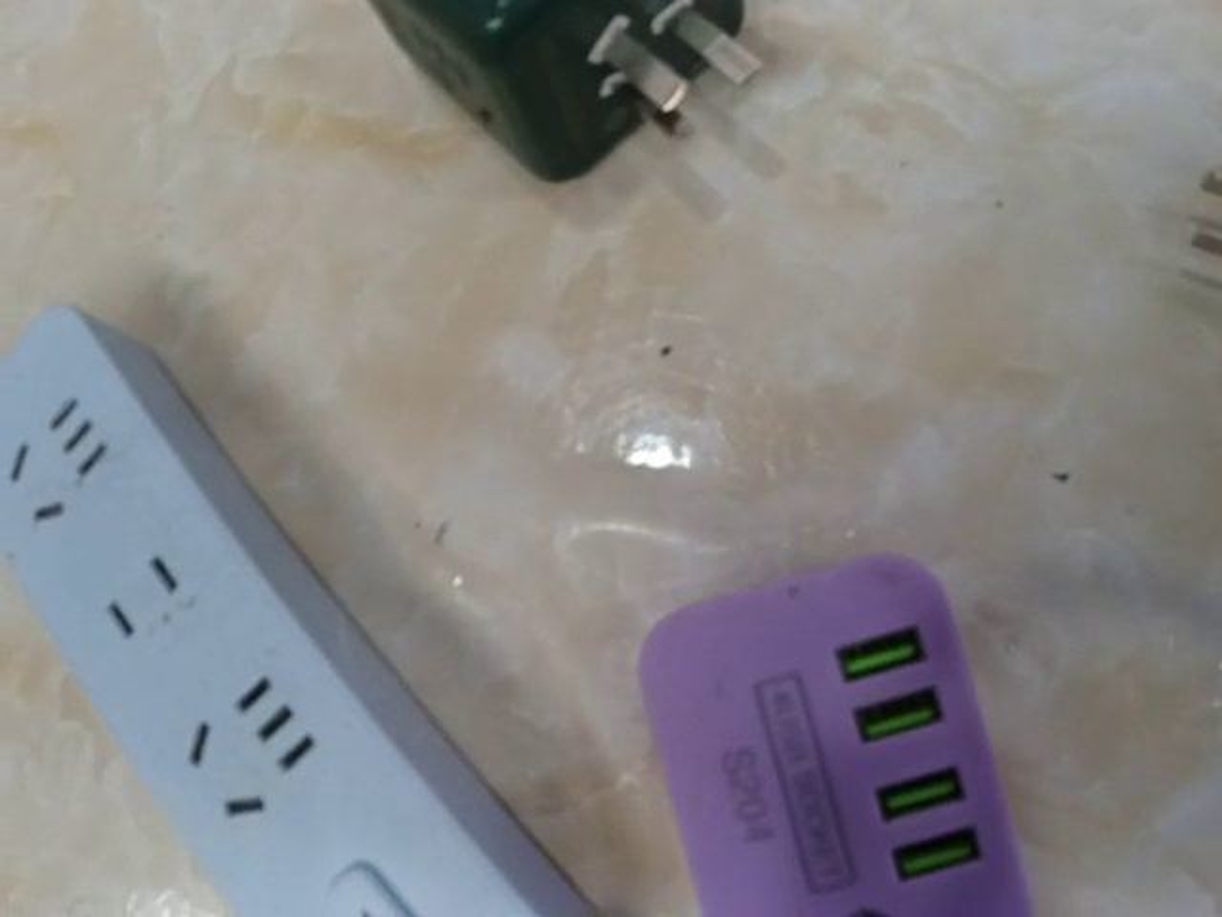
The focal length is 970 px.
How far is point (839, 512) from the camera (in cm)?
17.6
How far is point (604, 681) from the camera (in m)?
0.177
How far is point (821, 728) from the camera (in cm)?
14.0
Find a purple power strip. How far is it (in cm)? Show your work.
Pixel: (821, 734)
Edge pixels: (676, 810), (984, 727)
Size in the image = √((984 − 676)² + (810 − 727)²) = 319 px
Physical size ≈ 4.8 cm
Distance = focal length × physical size / size in the image = 970 × 4.8 / 319 = 14.6 cm
